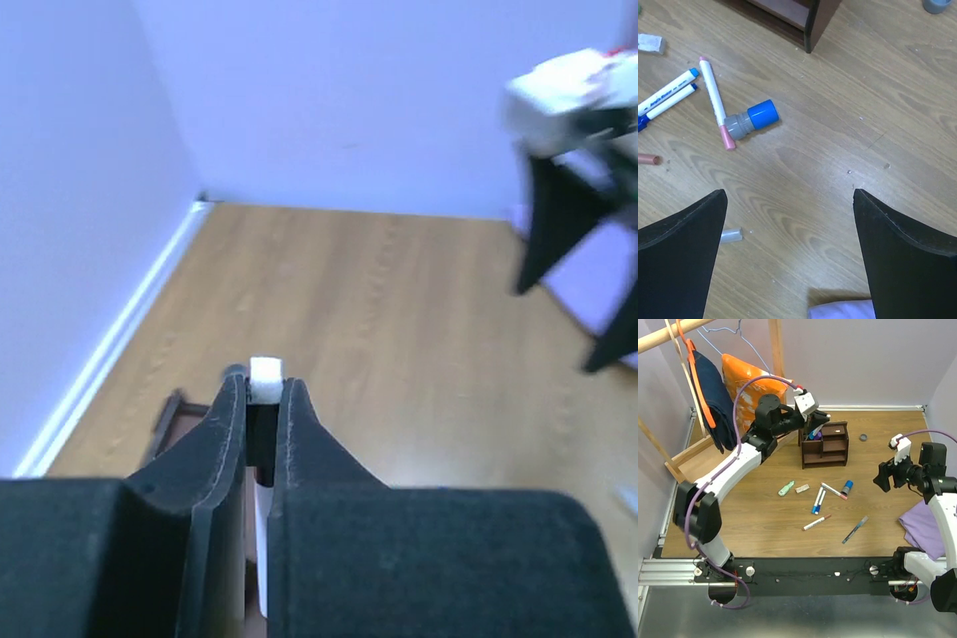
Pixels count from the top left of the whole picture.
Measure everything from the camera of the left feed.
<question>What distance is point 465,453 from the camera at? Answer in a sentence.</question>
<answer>Looking through the camera, point 465,453 is about 19.7 inches away.</answer>
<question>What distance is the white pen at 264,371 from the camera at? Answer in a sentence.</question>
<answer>Looking through the camera, the white pen at 264,371 is about 5.4 inches away.</answer>
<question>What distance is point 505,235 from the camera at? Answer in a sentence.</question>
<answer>Looking through the camera, point 505,235 is about 26.8 inches away.</answer>
